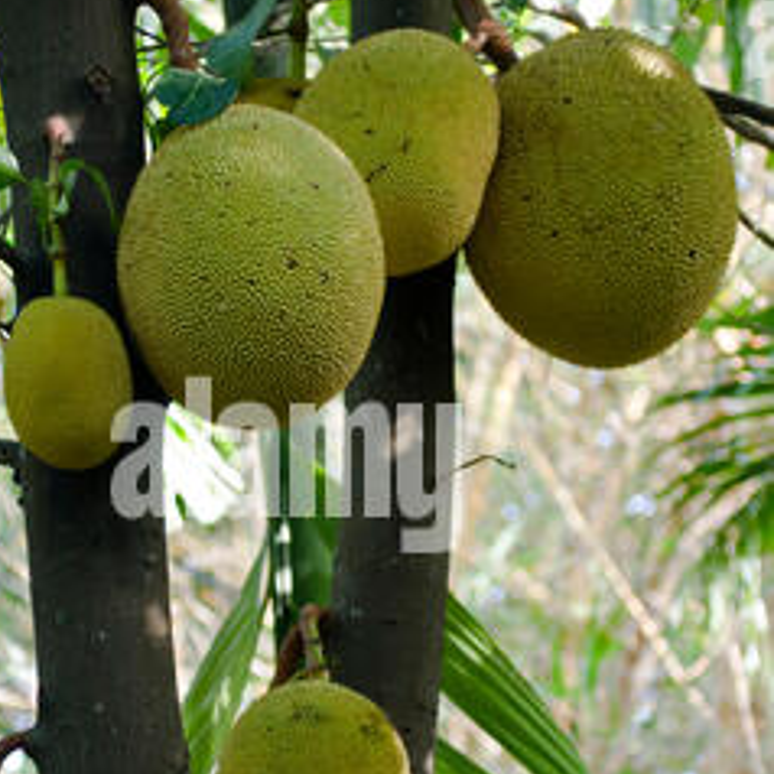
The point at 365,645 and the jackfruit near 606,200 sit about 47 centimetres from each other.
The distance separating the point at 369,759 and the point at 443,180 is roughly 53 centimetres.
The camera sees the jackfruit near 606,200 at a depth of 249 centimetres.
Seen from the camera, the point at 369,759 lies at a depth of 246 centimetres.
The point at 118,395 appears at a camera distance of 225 centimetres.
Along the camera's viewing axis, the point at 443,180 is 238 centimetres out.
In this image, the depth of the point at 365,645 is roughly 257 centimetres.
